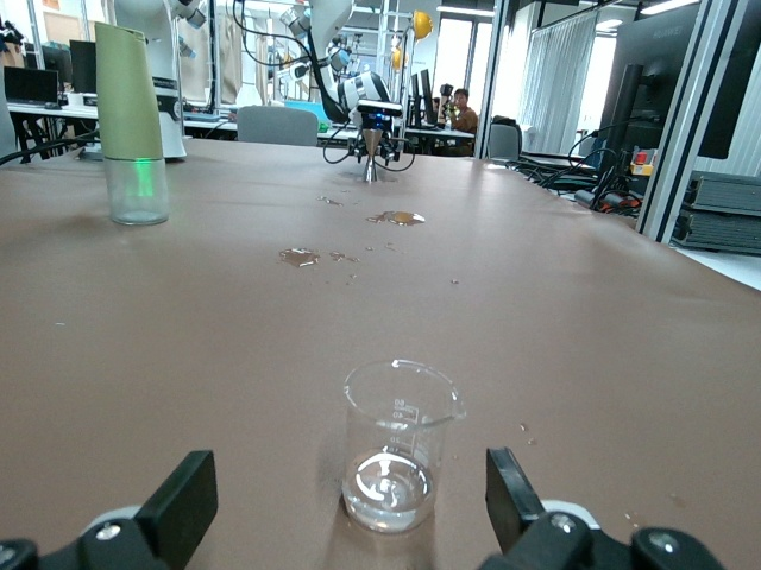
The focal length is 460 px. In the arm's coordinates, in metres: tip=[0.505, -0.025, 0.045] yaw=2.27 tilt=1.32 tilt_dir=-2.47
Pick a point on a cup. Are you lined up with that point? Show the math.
Cup: pixel (402, 495)
Where the gripper would land, going straight down: (342, 566)
Error right in the image ≈ 0.024 m
Error up in the image ≈ 0.029 m
Image right, in the arm's axes = (cos(yaw), sin(yaw)) = (cos(2.27), sin(2.27)) = (-0.644, 0.765)
Image up, in the arm's axes = (-sin(yaw), cos(yaw)) = (-0.765, -0.644)
Move = error right * image right + error up * image up = 0.024 * (-0.644, 0.765) + 0.029 * (-0.765, -0.644) = (-0.038, 0.000) m
Target = tip + move = (0.505, -0.025) + (-0.038, 0.000) = (0.467, -0.025) m
Length of the move = sqrt((-0.038)^2 + 0.000^2) = 0.038 m
Lined up (within 0.02 m)? 0.038 >= 0.02, so no
